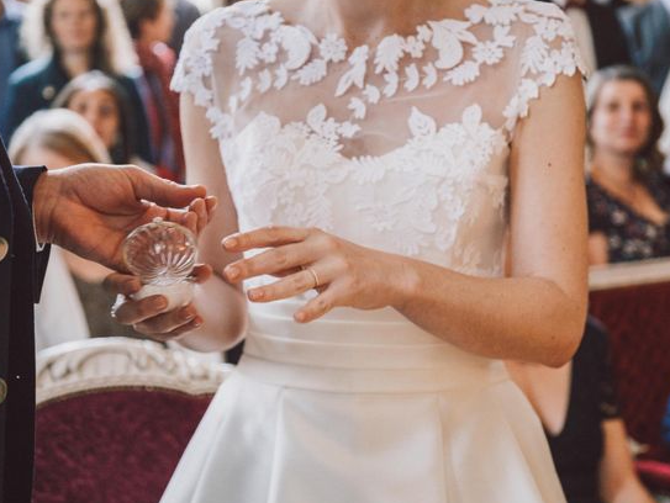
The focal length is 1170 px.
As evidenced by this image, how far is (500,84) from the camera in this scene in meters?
1.74

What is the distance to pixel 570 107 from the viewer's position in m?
1.69

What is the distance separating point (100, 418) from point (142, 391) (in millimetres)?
89

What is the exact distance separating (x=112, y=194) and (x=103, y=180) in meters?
0.02

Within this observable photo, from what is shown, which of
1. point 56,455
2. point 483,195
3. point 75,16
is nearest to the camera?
point 483,195

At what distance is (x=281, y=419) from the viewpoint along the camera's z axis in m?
1.69

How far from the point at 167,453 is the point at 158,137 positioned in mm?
2690

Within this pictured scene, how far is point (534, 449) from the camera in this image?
1.75 meters

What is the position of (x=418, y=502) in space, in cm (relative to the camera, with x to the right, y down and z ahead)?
(12, 35, 161)

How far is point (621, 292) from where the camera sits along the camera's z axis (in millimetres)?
3965

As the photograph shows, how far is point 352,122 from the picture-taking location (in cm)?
178

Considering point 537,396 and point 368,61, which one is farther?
point 537,396

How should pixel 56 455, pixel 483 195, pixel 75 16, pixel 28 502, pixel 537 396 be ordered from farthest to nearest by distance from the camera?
pixel 75 16
pixel 537 396
pixel 56 455
pixel 483 195
pixel 28 502

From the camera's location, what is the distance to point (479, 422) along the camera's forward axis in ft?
5.56

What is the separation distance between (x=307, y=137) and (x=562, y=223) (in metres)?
0.41

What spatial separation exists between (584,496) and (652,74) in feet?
9.68

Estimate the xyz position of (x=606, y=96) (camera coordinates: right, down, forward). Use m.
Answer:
(1.15, -0.66, 4.99)

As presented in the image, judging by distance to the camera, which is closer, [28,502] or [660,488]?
[28,502]

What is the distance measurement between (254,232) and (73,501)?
0.89m

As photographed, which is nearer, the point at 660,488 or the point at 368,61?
the point at 368,61

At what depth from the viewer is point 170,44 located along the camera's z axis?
15.4ft

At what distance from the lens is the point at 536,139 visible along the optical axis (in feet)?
5.51

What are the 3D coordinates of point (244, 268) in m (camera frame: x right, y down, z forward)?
(-0.10, 0.02, 1.33)
